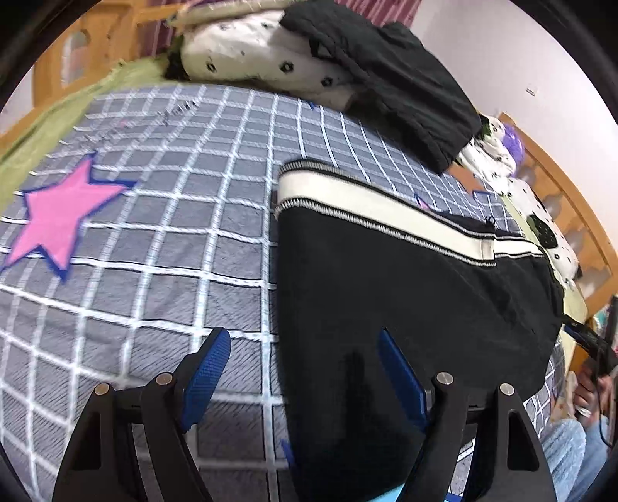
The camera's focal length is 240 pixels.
Q1. what is distance of the surface at (210, 109) to the camera
A1. 11.2 in

Q2. The surface at (498, 179): more than 10 in from the lens or not?
A2. Yes

Q3. Of the surface at (136, 255) and the surface at (252, 430), which one is farther from the camera?
A3. The surface at (136, 255)

Q4. distance from camera to the surface at (345, 180)?
A4. 7.5 in

Q5. What is the distance between the surface at (210, 109) and the surface at (136, 255), measured point to point?
A5. 10.9 in

Q6. From where the camera stands, is the surface at (296, 99) or the surface at (174, 94) closer?
A6. The surface at (174, 94)

Q7. Say how far the surface at (345, 180) is from the surface at (252, 430).
A7. 7.6 in

